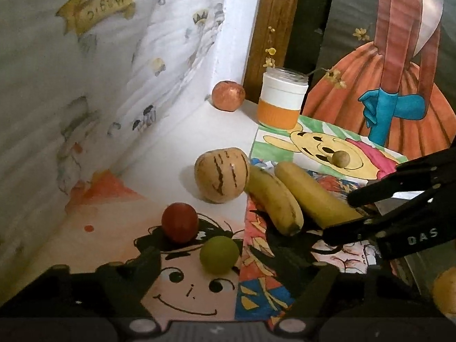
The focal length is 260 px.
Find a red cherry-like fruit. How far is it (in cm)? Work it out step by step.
Pixel: (179, 219)
Edges: (180, 202), (180, 243)
Span in pixels = 243 - 202 = 41 px
Actual span ≈ 3.1 cm
Distance from the camera = focal length * actual span / span in pixels = 260 * 3.1 / 41 = 19.7 cm
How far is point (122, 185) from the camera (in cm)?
22.4
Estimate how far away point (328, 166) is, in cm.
36.7
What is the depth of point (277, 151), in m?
0.372
